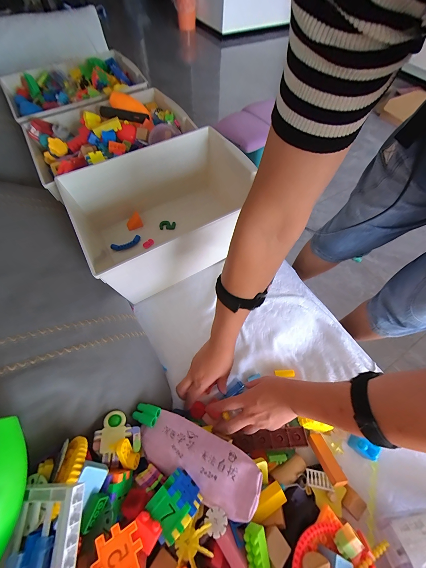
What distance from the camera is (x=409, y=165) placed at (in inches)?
16.13

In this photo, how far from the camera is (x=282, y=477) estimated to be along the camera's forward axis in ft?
1.277

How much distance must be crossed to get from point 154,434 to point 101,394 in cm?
10.4

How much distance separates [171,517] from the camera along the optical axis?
0.282 meters

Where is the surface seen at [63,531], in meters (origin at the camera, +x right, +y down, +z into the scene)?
(-0.147, 0.243, 0.229)

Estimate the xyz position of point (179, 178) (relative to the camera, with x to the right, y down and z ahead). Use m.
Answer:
(-0.099, -0.308, 0.680)

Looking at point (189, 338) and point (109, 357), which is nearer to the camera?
point (109, 357)

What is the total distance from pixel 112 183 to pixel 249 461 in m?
0.645

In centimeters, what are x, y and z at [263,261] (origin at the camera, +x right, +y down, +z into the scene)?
(6.5, -2.9, 30.3)

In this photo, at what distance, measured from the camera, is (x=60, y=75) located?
79.9 centimetres

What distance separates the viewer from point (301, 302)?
0.570 meters

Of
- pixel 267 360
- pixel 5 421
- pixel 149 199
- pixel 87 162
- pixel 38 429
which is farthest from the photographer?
pixel 149 199

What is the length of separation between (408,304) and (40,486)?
664 mm

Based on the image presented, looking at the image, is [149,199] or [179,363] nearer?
[179,363]

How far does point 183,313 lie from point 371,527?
0.483 m

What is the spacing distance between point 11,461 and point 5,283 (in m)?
0.268

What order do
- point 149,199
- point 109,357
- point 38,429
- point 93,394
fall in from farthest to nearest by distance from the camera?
point 149,199 → point 109,357 → point 93,394 → point 38,429

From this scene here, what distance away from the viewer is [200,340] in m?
0.524

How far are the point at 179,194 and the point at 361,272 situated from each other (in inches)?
36.79

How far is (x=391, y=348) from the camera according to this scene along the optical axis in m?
0.927

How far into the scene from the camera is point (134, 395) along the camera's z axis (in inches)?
15.58

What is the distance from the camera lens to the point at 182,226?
672 mm

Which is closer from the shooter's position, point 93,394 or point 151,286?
point 93,394
